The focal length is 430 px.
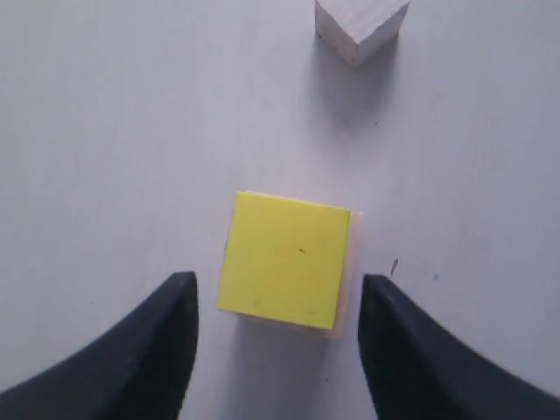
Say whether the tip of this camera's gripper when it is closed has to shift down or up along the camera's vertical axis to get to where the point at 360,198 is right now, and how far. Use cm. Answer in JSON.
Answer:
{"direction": "up", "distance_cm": 2.6}

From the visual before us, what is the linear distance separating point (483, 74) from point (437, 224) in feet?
0.417

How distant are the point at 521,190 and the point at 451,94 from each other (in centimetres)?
9.3

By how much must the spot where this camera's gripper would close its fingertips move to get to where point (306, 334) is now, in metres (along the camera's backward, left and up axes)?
(-0.226, -0.021, -0.083)

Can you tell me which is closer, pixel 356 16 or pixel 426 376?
pixel 426 376

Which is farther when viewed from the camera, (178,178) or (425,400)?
(178,178)

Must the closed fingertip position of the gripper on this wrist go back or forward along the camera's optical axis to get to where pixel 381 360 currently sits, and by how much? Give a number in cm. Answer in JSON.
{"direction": "back", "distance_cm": 1.9}

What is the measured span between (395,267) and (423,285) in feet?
0.081

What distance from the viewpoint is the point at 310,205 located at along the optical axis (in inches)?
8.49

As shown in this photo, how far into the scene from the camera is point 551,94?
0.345 metres

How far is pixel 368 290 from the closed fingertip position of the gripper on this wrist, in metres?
0.024

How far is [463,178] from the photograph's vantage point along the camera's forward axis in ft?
1.134

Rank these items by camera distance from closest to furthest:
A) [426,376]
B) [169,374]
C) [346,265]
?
[426,376]
[169,374]
[346,265]

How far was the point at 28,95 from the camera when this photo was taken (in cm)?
38.5

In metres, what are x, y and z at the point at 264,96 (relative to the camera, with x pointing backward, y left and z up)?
(-0.366, 0.012, 0.080)

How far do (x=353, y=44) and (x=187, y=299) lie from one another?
0.863ft

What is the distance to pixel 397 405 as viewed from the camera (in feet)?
0.295

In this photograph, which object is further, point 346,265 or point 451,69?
point 451,69

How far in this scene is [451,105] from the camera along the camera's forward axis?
35.1 centimetres

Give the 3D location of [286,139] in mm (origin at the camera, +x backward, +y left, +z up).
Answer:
(-361, -7, 43)

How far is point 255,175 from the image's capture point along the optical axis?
1.183 feet

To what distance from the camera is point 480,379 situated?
7.1 centimetres

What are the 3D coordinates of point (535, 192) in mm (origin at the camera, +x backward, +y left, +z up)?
(-340, -201, -1)

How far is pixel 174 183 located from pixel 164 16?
148 millimetres

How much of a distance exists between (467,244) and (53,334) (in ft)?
1.138

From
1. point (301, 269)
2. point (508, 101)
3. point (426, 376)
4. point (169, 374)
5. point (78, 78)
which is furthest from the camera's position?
point (78, 78)

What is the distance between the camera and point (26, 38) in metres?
0.390
